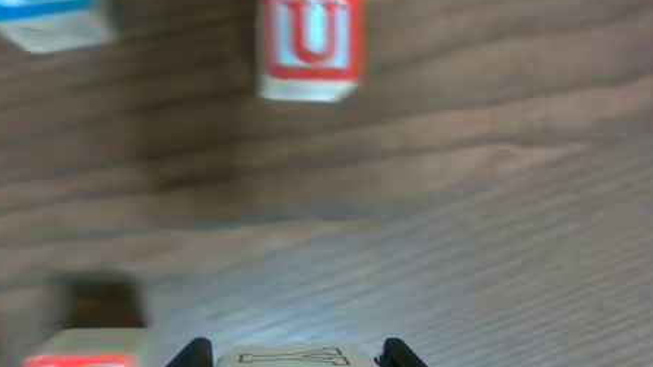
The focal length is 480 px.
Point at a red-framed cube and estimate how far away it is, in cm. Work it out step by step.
Location: (311, 12)
Endpoints: (260, 42), (361, 42)
Apparent size = 361 - 260 = 101 px
True size ≈ 3.2 cm
Depth = focal length × true size / apparent size = 480 × 3.2 / 101 = 15.2 cm
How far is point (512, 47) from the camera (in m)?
0.187
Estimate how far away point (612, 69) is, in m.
0.193
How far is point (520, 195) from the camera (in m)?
0.188
